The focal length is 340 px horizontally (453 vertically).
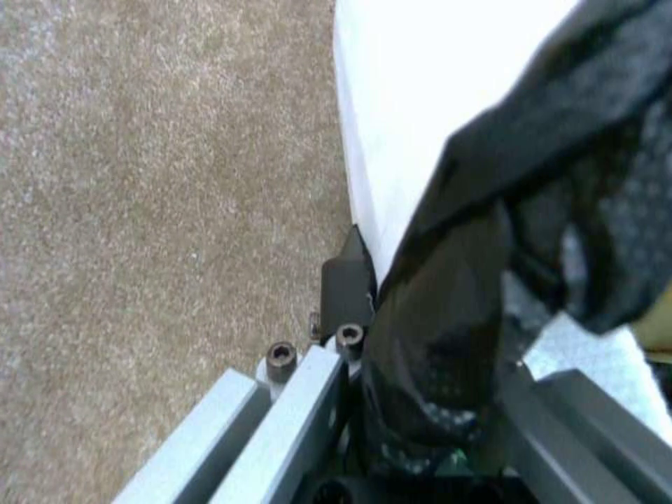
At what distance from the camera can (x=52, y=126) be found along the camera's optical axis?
22.6cm

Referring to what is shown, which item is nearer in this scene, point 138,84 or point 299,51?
point 138,84

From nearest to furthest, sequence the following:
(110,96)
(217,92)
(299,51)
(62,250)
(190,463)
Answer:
1. (190,463)
2. (62,250)
3. (110,96)
4. (217,92)
5. (299,51)

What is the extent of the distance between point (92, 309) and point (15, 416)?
0.191 feet

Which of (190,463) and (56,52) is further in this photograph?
(56,52)

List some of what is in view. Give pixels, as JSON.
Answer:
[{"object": "white wall", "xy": [421, 106]}]

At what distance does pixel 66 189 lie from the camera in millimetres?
225

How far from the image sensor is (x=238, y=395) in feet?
0.248

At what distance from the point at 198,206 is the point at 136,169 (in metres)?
0.045

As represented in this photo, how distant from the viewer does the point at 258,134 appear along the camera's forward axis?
0.279 m

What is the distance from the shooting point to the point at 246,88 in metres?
0.280

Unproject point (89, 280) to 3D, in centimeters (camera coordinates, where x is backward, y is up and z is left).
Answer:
(-22.4, -1.6, 16.1)

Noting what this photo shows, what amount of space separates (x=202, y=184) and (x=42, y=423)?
149mm

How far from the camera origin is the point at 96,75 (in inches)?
9.45

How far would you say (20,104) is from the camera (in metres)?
0.222

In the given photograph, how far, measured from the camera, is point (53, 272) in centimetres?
21.7

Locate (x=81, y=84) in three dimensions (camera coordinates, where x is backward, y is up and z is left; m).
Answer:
(-0.236, 0.086, 0.176)

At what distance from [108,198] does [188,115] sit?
2.84 inches
